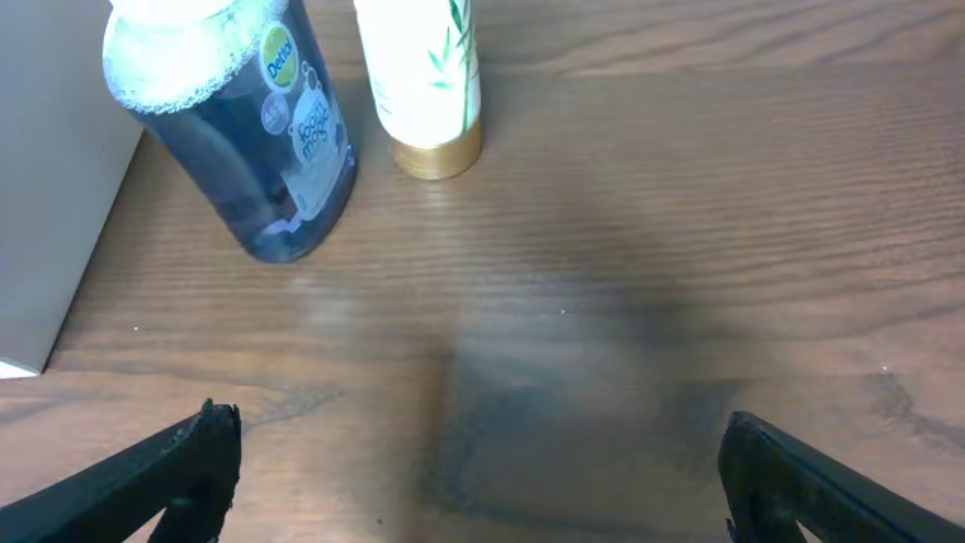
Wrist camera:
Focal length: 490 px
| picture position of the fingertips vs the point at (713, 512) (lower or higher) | higher |
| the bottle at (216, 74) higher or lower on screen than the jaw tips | higher |
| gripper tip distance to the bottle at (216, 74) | 14 centimetres |
